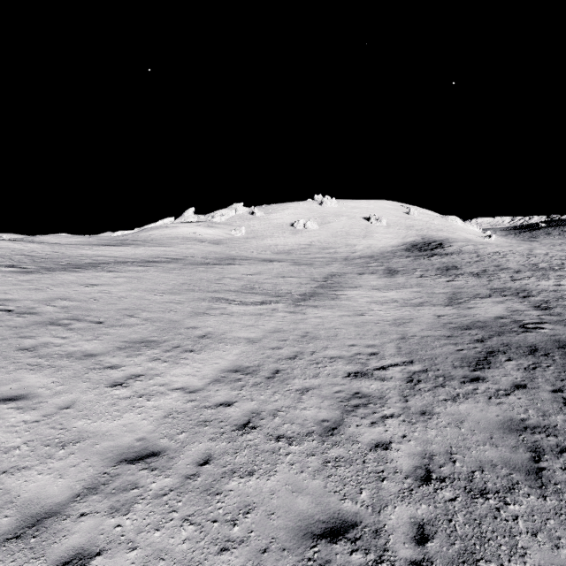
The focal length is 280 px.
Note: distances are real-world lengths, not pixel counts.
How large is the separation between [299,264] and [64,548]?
35.0 metres

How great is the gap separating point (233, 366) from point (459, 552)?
24.1 feet

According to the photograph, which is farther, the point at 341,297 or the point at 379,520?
the point at 341,297

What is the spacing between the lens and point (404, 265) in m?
38.5

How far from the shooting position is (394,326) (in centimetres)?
1500

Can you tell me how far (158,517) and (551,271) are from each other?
39060mm

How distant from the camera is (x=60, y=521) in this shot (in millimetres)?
4637

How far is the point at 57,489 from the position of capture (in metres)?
5.16

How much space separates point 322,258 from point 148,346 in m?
41.2

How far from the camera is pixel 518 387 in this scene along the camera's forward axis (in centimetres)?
895

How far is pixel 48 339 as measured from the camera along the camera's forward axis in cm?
1050

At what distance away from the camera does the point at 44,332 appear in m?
10.9

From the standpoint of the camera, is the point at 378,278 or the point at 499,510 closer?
the point at 499,510

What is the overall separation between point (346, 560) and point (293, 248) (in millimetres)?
59374

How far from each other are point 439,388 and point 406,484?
14.2ft

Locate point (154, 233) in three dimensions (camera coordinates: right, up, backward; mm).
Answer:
(-28702, 10948, -63125)

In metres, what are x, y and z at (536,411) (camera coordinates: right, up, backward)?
(6.94, -3.53, -7.75)

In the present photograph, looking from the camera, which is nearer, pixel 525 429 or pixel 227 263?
pixel 525 429

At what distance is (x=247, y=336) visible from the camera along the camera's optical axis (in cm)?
1273

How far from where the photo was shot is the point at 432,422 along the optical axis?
24.3ft

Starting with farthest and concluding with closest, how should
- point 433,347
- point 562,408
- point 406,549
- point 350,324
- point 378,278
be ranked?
point 378,278
point 350,324
point 433,347
point 562,408
point 406,549

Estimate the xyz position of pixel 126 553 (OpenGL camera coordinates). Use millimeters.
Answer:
(-2329, -4031, -4223)

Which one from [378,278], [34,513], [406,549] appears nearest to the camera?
[406,549]
